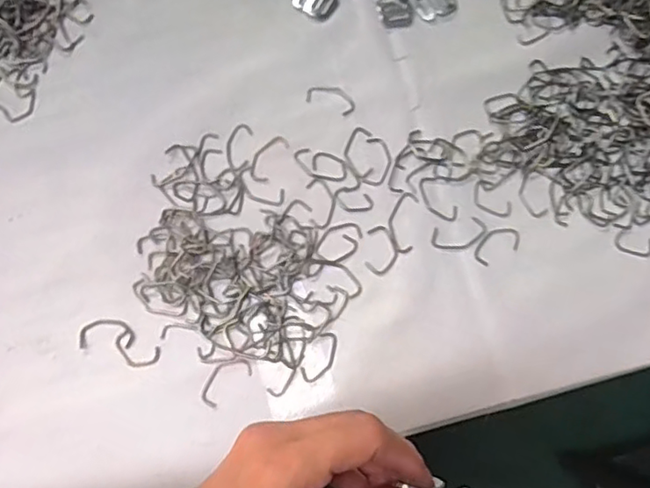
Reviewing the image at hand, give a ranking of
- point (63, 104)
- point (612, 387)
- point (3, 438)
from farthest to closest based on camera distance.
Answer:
point (612, 387), point (63, 104), point (3, 438)

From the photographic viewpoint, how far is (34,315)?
0.425 meters

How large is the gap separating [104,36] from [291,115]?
0.157 metres

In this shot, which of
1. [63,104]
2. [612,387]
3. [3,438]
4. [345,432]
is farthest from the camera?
[612,387]

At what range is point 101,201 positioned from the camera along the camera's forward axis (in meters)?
0.442

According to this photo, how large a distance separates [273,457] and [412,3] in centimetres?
37.0

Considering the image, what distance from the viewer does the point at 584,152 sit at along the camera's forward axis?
0.453m

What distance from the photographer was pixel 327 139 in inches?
17.87

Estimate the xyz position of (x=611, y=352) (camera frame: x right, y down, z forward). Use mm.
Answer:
(199, 75, 426)

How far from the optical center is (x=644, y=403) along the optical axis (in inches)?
43.70

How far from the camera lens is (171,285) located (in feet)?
1.405

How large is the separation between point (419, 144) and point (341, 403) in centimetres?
19.5

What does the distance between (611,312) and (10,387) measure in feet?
1.374

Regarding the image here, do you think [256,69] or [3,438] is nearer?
[3,438]

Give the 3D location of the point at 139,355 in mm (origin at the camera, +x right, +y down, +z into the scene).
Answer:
(-127, 76, 420)

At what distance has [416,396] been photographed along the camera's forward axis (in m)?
0.422

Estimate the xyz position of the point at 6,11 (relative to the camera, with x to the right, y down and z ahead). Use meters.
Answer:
(-0.238, -0.174, 0.458)

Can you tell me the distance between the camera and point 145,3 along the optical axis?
0.474m

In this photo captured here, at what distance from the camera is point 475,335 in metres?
0.427

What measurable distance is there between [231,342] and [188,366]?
0.109 feet

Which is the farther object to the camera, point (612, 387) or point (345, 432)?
point (612, 387)

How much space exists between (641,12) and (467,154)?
0.172 metres
